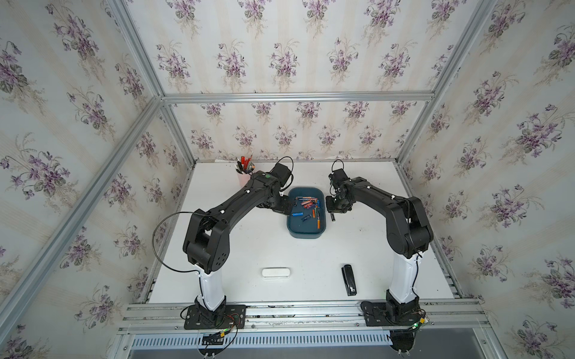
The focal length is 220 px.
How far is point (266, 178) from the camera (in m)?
0.651
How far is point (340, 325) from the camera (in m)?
0.739
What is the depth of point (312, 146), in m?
1.206
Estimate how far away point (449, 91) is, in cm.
91.5
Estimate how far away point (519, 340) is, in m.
0.653
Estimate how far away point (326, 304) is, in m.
0.782
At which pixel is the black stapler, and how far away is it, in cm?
(348, 276), 80.7 cm
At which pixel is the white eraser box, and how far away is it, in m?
(272, 272), 0.809 m
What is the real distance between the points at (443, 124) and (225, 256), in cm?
102.7
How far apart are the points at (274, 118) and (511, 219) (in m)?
0.966
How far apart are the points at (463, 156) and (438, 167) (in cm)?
13.8
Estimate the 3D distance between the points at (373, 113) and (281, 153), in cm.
51.3
